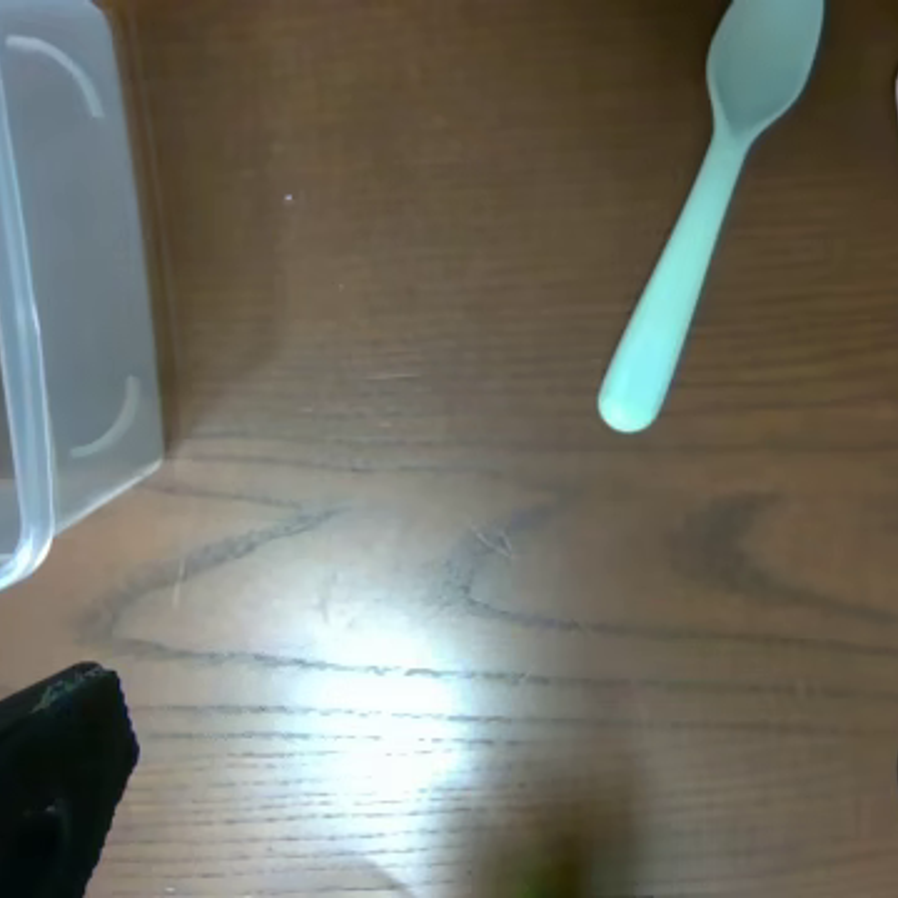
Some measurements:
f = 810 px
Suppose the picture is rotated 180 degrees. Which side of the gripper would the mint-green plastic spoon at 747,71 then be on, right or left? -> left
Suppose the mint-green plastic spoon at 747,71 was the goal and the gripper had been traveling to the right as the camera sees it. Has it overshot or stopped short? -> stopped short
